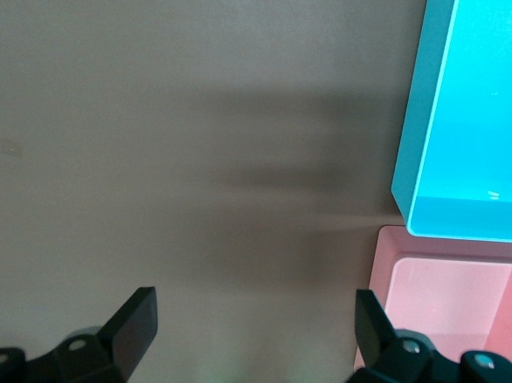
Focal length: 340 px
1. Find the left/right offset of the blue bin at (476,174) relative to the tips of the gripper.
Right by 290 mm
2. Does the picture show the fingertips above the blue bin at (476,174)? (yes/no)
No
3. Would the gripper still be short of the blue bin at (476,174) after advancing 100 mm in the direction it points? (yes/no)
Yes
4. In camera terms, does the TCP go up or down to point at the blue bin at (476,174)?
Up
